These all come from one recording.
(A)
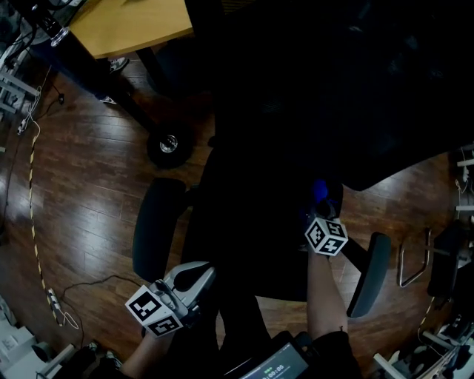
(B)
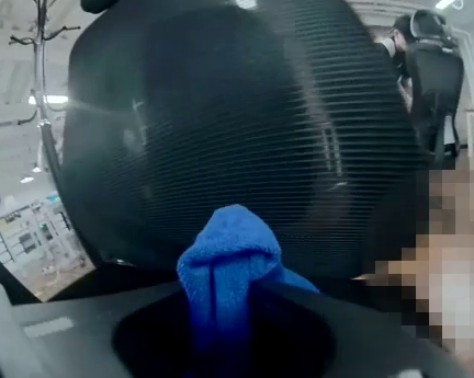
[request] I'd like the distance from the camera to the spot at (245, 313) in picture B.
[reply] 3.0 inches
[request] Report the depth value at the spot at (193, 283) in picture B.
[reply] 2.9 inches
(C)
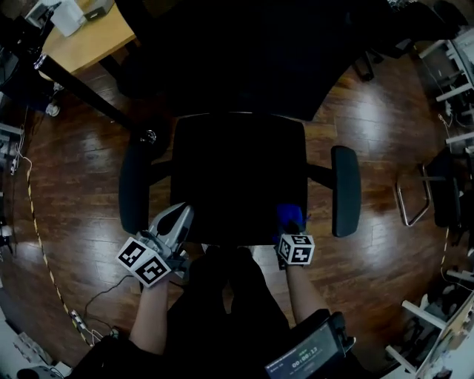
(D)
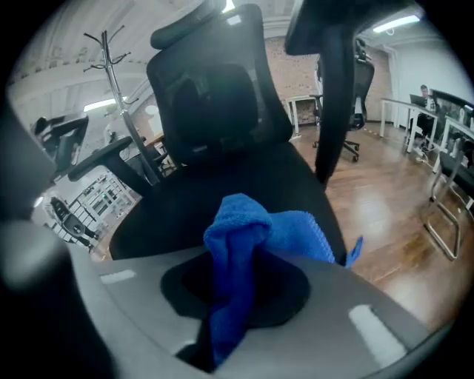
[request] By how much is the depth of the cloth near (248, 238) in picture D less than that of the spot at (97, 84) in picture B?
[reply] 3.1 inches
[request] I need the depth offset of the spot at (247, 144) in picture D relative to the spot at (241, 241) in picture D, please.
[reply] 10.4 inches
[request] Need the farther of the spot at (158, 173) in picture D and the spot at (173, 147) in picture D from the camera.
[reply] the spot at (158, 173) in picture D
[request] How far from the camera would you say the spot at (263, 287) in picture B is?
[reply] 3.0 inches
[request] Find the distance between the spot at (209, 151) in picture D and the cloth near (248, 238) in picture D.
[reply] 14.5 inches
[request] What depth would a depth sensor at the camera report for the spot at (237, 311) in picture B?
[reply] 3.0 inches
